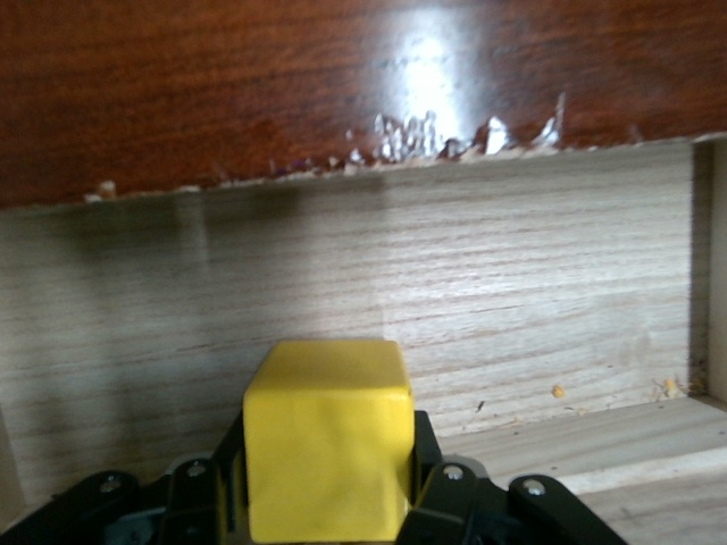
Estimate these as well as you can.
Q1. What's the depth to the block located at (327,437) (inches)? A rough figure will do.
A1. The camera is 5 inches from the block located at (327,437).

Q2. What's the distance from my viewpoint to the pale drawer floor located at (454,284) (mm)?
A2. It's roughly 180 millimeters from the lens.

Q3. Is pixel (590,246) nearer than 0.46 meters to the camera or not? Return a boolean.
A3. True

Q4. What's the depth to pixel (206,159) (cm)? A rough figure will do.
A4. Its depth is about 8 centimeters.

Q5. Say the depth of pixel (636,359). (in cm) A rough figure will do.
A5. About 19 centimeters.

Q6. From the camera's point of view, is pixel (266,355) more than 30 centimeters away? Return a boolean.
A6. False

